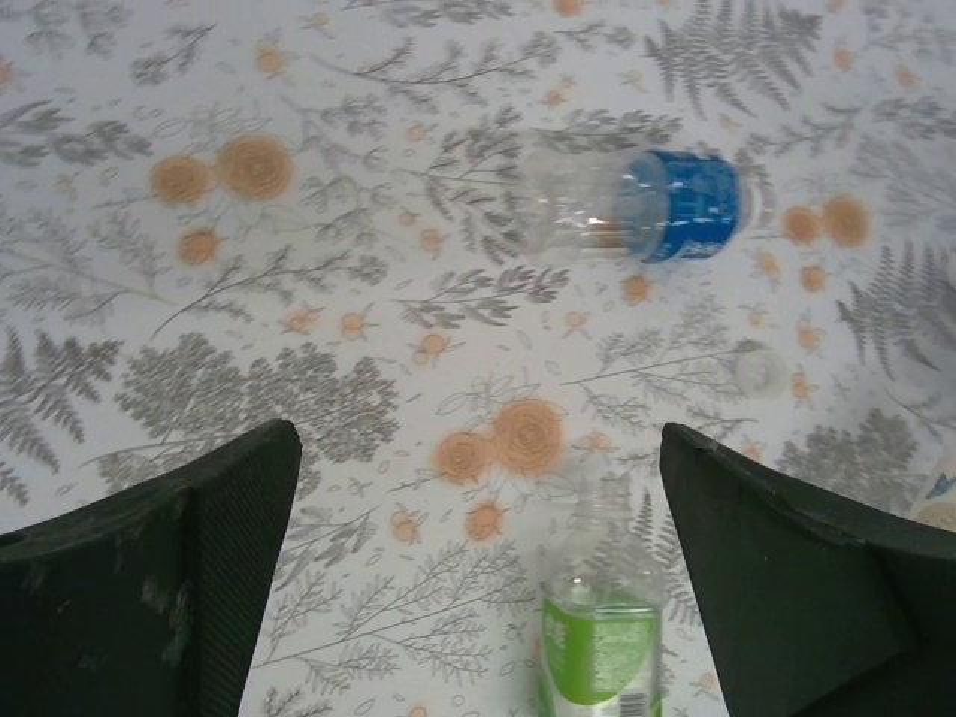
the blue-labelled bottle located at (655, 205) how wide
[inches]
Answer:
roughly 2.4 in
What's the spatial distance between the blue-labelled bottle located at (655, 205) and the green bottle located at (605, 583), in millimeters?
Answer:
roughly 221 mm
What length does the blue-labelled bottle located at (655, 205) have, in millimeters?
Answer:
roughly 131 mm
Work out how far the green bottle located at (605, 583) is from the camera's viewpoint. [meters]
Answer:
roughly 0.344 m
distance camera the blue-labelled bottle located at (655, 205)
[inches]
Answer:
roughly 13.0 in
